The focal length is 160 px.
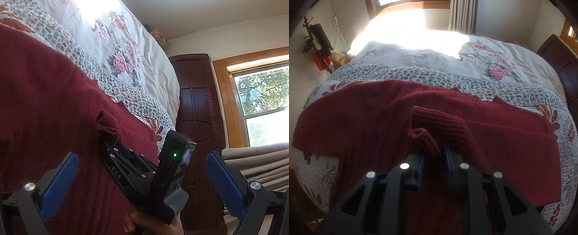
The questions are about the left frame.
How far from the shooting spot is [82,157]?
0.815 feet

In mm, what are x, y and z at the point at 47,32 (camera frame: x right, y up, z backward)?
(-213, 183, -265)

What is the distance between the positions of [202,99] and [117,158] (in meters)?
1.342

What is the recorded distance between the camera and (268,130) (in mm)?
1145

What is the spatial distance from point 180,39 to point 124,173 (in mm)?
2168

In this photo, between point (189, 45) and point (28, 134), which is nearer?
point (28, 134)

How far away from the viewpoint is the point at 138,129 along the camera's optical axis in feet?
1.501

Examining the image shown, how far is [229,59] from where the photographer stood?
4.915 ft

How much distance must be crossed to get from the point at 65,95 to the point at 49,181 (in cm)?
19.8

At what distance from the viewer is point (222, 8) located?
1.464 meters

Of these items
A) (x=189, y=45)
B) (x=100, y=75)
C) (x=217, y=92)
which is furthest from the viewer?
(x=189, y=45)

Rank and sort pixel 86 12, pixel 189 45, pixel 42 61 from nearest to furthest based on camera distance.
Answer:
pixel 42 61
pixel 86 12
pixel 189 45

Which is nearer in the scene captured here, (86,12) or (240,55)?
(86,12)

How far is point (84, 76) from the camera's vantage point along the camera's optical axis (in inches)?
12.21

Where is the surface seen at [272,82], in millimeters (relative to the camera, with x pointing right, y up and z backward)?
(1378, 349, -1259)

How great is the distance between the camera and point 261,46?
1329 mm

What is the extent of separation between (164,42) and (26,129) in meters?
2.000

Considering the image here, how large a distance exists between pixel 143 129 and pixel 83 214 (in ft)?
1.019

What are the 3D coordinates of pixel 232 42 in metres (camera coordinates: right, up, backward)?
(1.064, 0.882, -1.550)

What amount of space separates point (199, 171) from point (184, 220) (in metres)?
0.416

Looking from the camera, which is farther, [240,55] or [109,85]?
[240,55]

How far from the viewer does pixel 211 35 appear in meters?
1.741

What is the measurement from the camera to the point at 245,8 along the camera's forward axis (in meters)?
1.367
